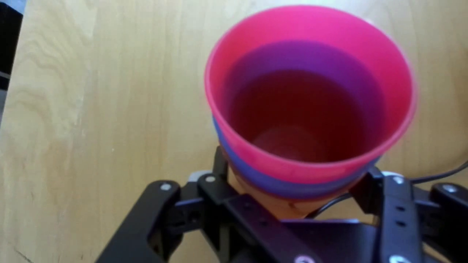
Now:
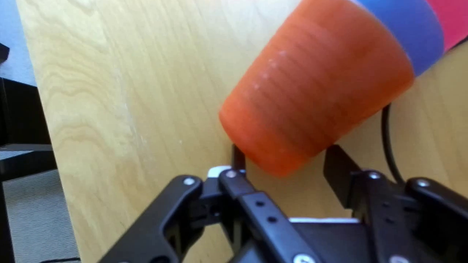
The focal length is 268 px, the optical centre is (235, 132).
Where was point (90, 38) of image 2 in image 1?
[80, 27]
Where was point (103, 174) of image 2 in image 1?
[36, 146]
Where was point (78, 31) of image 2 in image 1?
[73, 17]
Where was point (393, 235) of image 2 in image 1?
on the gripper
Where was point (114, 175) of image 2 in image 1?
[45, 151]
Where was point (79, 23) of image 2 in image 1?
[77, 10]
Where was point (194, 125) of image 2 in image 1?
[130, 141]
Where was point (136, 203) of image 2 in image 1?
[51, 183]
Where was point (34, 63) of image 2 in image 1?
[23, 25]
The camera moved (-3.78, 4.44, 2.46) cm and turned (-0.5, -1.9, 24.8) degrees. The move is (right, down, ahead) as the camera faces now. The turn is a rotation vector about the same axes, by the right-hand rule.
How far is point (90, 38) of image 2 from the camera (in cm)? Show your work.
In image 1: (80, 27)
Lens distortion: small
Corrected for the turn = (80, 27) rotated by (0.5, 1.9, -24.8) degrees = (62, 98)
Disparity in y = 98 - 38 = 60 px
Pixels from centre = 98 - 132 = -34 px
Depth = (focal length * move down - pixels from centre * move ahead) / disparity = (268 * 4.44 - (-34) * 2.46) / 60 = (1189.92 - (-83.64)) / 60 = 1273.56 / 60 = 21.2 cm
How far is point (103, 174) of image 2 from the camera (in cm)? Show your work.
In image 1: (36, 146)
Lens distortion: small
Corrected for the turn = (36, 146) rotated by (0.5, 1.9, -24.8) degrees = (72, 222)
Disparity in y = 222 - 174 = 48 px
Pixels from centre = 222 - 132 = 90 px
Depth = (focal length * move down - pixels from centre * move ahead) / disparity = (268 * 4.44 - 90 * 2.46) / 48 = (1189.92 - 221.4) / 48 = 968.52 / 48 = 20.2 cm
